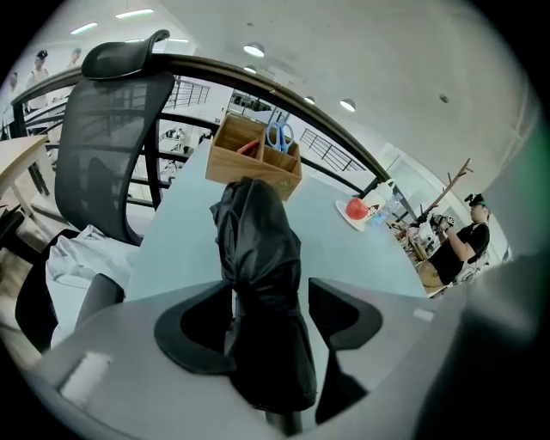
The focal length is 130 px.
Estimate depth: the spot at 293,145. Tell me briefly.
The spot at 293,145 sits about 30.6 cm away.
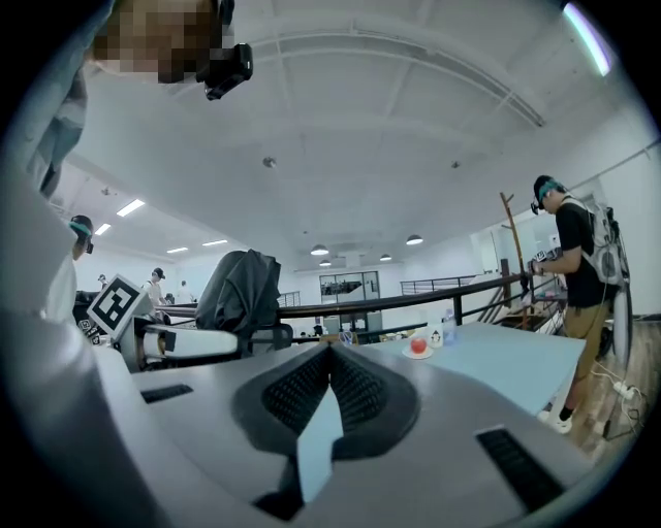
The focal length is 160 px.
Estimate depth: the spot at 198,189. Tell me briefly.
The spot at 198,189 sits about 178.6 cm away.
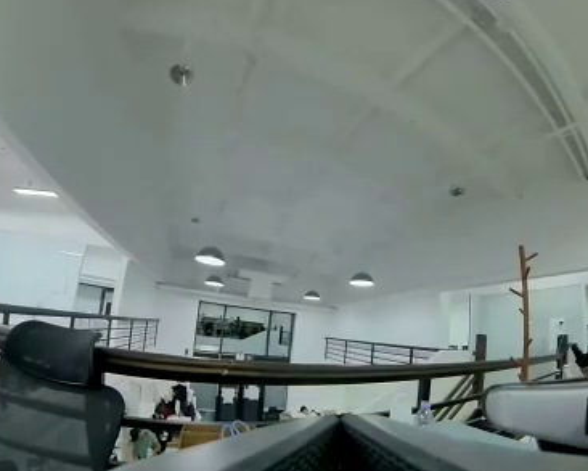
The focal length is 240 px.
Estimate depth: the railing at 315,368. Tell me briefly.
The railing at 315,368 sits about 81.0 cm away.
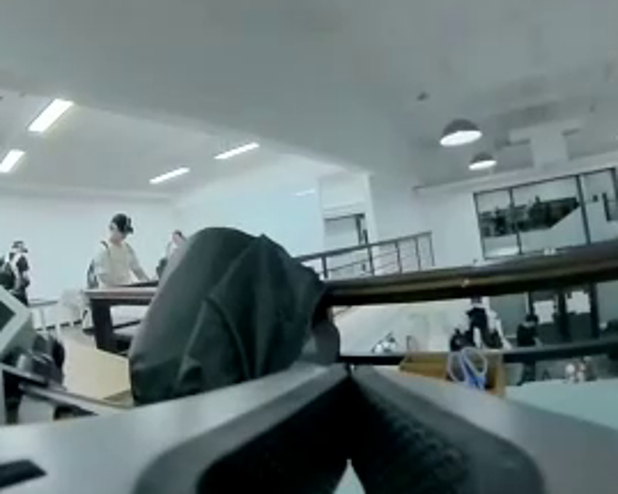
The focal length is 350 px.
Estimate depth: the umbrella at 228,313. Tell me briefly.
The umbrella at 228,313 sits about 21.0 cm away.
